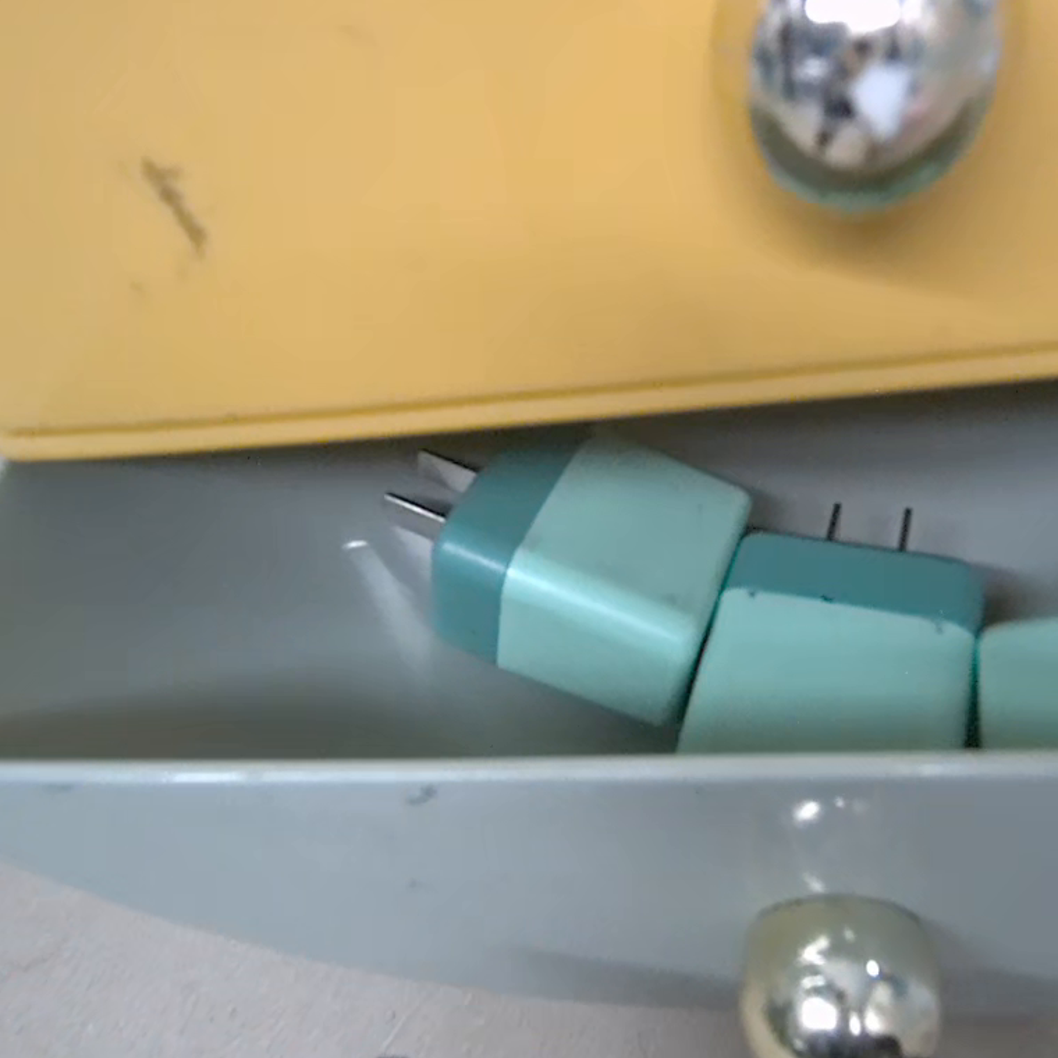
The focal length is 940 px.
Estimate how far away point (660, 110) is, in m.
0.08
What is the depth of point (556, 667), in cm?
14.1
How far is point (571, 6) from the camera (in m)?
0.08
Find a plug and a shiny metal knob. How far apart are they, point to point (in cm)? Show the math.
Plug: pixel (583, 543), depth ~ 13.7 cm
Shiny metal knob: pixel (862, 4), depth ~ 6.5 cm
Gap across the image ~ 4.0 cm
Depth gap = 13.7 - 6.5 = 7.2 cm
Distance = sqrt(gap across the image**2 + depth gap**2) = sqrt(4.0**2 + 7.2**2) = 8.2 cm
